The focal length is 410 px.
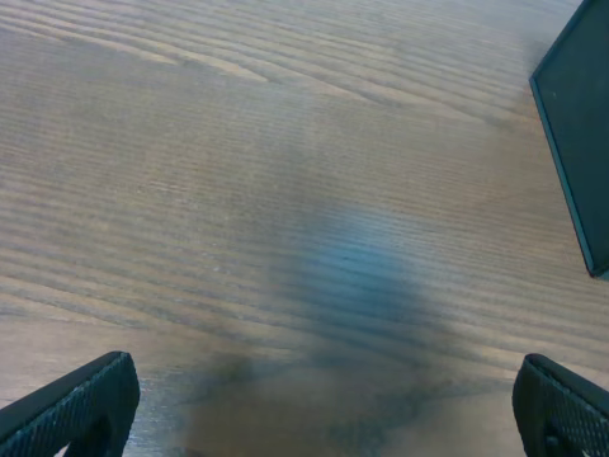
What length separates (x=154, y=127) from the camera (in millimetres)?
251

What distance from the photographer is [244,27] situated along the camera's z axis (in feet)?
1.035

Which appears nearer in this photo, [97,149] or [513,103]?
[97,149]

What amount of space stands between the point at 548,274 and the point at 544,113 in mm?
141

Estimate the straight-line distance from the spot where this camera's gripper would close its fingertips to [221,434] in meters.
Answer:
0.097

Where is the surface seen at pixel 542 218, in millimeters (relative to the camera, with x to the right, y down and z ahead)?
(150, -6, 253)

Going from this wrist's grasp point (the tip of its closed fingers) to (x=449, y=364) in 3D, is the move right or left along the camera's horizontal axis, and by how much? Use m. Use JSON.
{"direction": "right", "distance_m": 0.067}

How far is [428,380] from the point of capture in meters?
0.191

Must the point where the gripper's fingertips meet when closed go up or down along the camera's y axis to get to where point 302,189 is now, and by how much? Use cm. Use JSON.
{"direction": "up", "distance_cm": 5.6}

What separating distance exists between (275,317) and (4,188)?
6.11 inches

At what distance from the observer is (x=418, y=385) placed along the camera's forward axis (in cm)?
18.9

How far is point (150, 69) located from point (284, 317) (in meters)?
0.192

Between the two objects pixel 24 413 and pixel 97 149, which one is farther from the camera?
pixel 97 149

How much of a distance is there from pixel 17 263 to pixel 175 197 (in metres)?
0.078

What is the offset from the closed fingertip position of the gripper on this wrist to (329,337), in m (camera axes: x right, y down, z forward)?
(0.009, 0.018, 0.101)

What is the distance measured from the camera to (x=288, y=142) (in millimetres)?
258

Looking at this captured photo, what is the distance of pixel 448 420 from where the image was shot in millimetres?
183

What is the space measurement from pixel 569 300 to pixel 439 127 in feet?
0.451

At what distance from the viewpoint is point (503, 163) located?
274 millimetres

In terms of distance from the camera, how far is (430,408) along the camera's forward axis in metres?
0.185

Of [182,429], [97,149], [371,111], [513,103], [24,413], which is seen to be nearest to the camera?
[24,413]

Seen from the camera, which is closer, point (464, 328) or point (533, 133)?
point (464, 328)

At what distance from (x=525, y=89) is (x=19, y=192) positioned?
353 mm

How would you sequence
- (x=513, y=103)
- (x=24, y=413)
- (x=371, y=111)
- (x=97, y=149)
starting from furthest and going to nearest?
(x=513, y=103) > (x=371, y=111) > (x=97, y=149) > (x=24, y=413)

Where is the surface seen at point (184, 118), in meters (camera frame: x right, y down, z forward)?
(-0.074, -0.068, 0.258)

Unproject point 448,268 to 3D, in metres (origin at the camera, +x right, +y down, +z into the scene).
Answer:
(0.080, 0.022, 0.225)

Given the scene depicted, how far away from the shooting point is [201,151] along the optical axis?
9.67 inches
